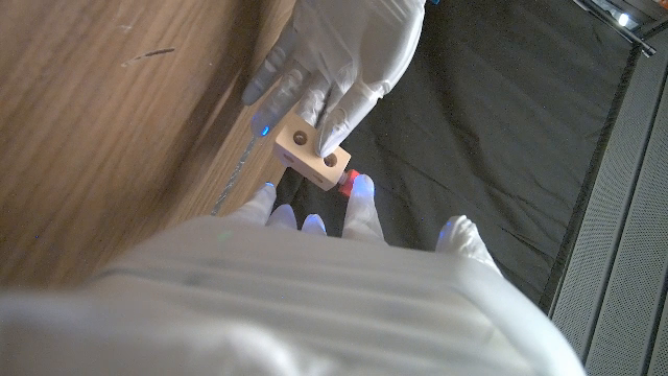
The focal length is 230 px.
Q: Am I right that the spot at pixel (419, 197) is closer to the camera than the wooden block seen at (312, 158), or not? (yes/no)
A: no
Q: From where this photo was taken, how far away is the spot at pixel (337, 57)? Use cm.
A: 20.1 centimeters
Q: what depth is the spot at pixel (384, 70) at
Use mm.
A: 176 millimeters
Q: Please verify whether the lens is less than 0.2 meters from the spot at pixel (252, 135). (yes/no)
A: no
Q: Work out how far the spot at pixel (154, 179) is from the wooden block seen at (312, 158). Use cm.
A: 13.7 centimeters
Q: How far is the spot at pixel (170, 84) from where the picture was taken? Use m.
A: 0.172 meters
